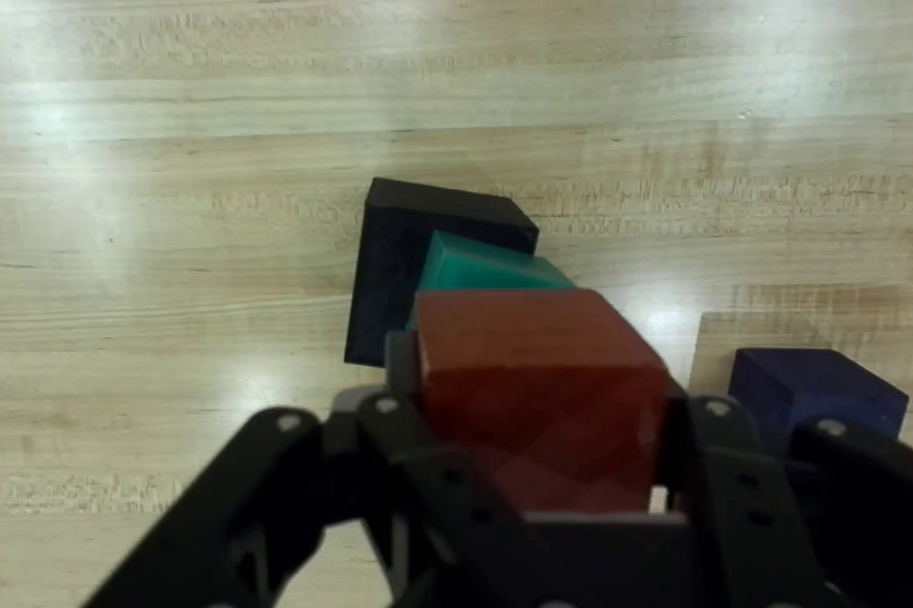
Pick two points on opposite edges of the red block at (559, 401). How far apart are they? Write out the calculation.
Real span ≈ 5.2 cm
Edges: (419, 401), (667, 401)
Apparent span = 667 - 419 = 248 px
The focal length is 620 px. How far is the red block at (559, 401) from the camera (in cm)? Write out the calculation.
Depth = focal length * real span / apparent span = 620 * 5.2 / 248 = 13.0 cm
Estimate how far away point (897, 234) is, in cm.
29.4
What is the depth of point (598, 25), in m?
0.27
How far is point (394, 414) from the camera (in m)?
0.12
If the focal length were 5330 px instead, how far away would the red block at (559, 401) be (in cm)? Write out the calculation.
Depth = focal length * real span / apparent span = 5330 * 5.2 / 248 = 111.8 cm
